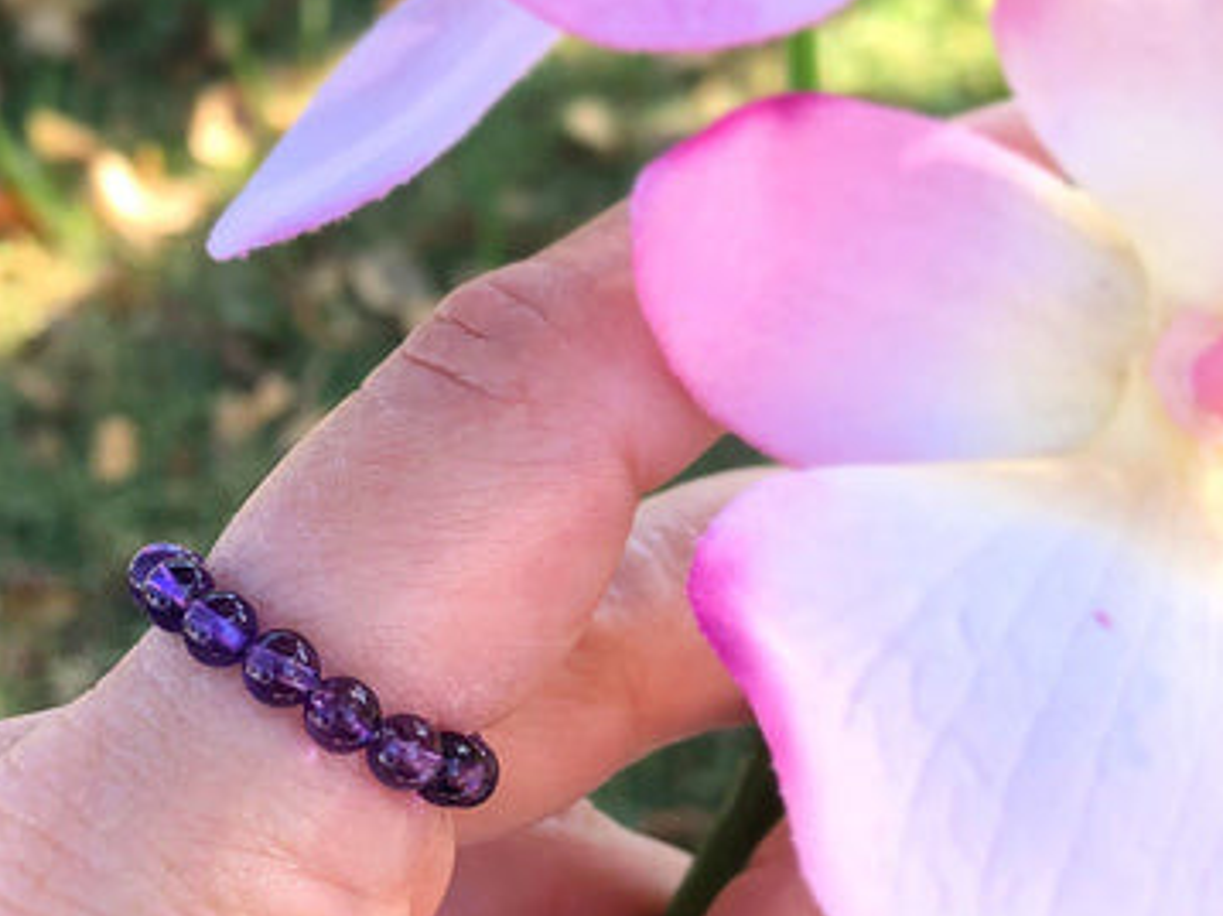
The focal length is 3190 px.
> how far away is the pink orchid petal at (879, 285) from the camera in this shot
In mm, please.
149 millimetres.
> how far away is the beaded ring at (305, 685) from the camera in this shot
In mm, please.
176 millimetres.
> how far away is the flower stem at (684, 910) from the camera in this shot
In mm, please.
211 millimetres.
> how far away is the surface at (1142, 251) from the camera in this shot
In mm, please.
155 millimetres.
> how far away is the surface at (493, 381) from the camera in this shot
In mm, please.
182 millimetres.
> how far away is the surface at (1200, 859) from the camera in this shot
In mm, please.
141 millimetres.
